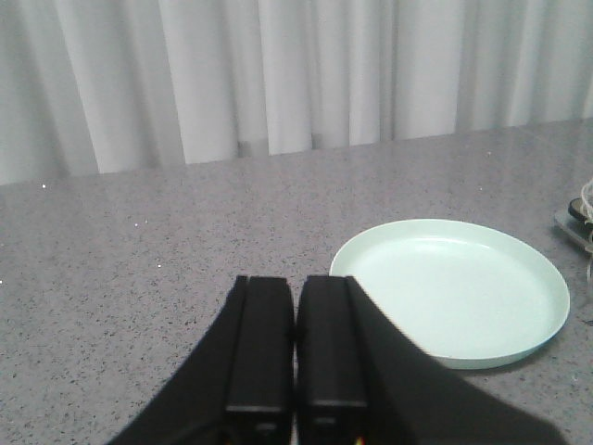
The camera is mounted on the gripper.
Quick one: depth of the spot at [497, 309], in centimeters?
That's 36.3 centimeters.
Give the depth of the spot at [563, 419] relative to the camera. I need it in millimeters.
Its depth is about 276 millimeters.
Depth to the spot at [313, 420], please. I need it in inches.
Somewhere near 3.0 inches.
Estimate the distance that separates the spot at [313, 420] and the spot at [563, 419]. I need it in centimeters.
~27.2 centimeters
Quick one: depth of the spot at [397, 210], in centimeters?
About 52.7 centimeters.
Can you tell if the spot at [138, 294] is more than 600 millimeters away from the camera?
No.
